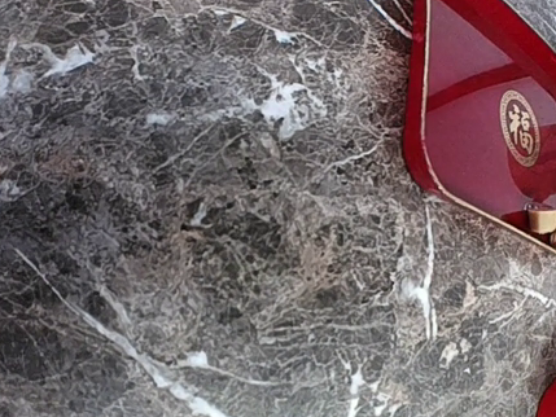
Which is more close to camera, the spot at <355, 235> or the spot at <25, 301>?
The spot at <25, 301>
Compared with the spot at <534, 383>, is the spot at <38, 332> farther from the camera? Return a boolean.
False
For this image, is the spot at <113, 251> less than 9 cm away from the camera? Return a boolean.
False
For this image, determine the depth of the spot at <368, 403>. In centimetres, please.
19.7 cm
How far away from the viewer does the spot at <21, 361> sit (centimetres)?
13.0 cm
